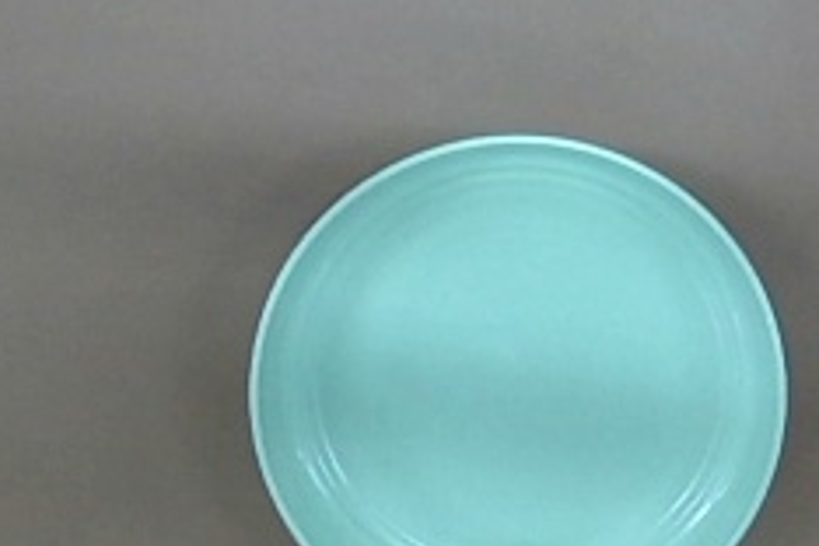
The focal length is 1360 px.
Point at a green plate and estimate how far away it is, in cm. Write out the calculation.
Position in the image: (516, 390)
Opposite edges: (253, 393), (785, 393)
Size in pixels = 785 - 253 = 532 px
Physical size ≈ 19.7 cm
Distance = focal length · physical size / size in pixels = 1360 · 19.7 / 532 = 50.4 cm
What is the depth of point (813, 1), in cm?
50.9
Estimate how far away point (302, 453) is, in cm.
51.4
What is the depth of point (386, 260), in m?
0.515
